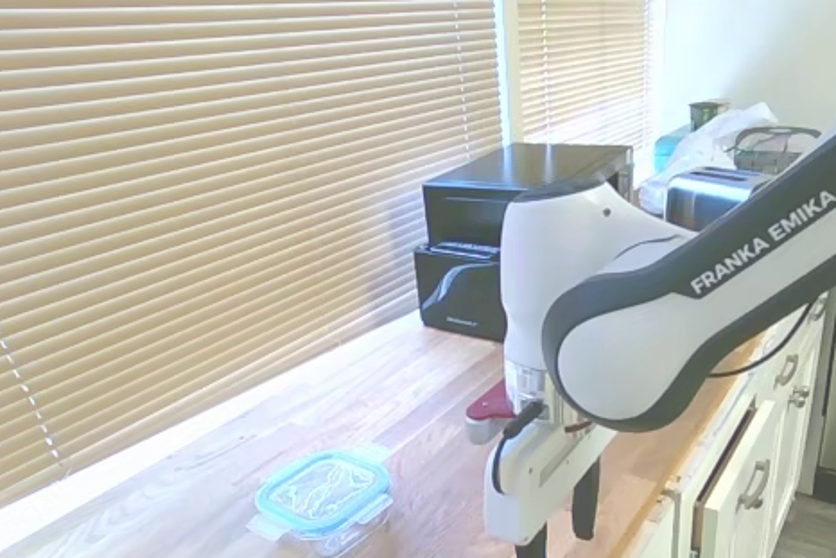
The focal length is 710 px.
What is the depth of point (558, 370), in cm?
42.3
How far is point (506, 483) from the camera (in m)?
0.520
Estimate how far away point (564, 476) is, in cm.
58.1
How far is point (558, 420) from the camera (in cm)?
54.6
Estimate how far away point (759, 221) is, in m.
0.356
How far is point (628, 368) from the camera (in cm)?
39.7
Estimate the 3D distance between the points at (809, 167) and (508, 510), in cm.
31.1
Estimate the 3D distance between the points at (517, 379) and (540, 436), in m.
0.048
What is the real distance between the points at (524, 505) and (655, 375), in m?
0.178
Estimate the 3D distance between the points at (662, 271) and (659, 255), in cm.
7.4
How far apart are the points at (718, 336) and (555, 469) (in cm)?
22.2
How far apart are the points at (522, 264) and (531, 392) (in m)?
0.100
